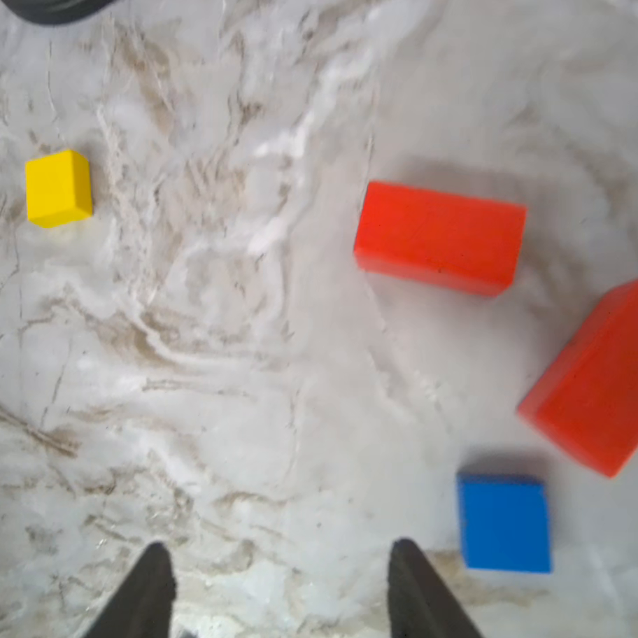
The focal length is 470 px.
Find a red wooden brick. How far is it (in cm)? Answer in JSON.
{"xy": [440, 238], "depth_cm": 18.0}
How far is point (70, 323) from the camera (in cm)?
24.5
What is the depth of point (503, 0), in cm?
21.7
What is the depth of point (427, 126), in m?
0.22
